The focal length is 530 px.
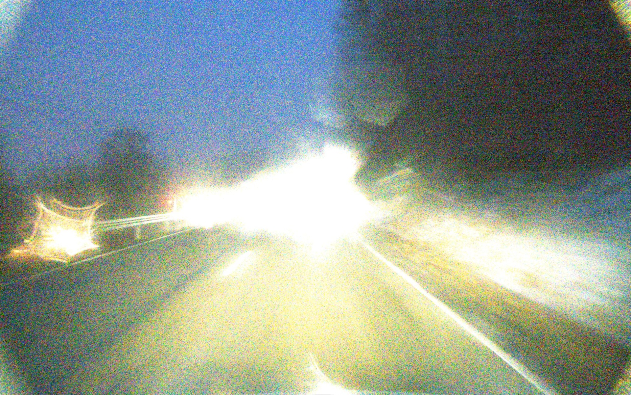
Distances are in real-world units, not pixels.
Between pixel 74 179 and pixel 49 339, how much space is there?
39322mm

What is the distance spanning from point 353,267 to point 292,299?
378 centimetres

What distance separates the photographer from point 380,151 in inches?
2031

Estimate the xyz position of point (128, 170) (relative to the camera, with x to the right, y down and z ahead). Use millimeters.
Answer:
(-24090, -2889, 66403)

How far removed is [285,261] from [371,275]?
98.0 inches

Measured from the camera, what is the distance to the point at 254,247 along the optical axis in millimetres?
15740

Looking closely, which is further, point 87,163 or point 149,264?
point 87,163

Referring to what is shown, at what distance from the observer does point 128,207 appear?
215ft

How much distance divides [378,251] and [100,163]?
5702 cm

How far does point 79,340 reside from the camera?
5.70 metres

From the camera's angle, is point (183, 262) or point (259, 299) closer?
point (259, 299)

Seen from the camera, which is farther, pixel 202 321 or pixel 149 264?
pixel 149 264

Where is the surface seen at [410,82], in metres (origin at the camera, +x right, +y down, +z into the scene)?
(5.52, -6.54, 32.50)

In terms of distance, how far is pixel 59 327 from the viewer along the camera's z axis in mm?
6158

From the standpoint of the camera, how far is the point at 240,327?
642cm

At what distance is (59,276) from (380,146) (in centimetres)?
4409

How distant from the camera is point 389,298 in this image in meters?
8.25

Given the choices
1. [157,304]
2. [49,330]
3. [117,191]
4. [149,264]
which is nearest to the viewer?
[49,330]

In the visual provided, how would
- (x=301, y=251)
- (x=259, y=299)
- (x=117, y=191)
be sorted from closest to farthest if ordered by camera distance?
(x=259, y=299), (x=301, y=251), (x=117, y=191)

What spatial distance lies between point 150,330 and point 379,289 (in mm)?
3955

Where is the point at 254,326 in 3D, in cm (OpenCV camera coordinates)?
(-82, 156, 655)

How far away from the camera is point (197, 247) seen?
52.5 ft

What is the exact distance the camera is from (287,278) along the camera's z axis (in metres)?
9.93
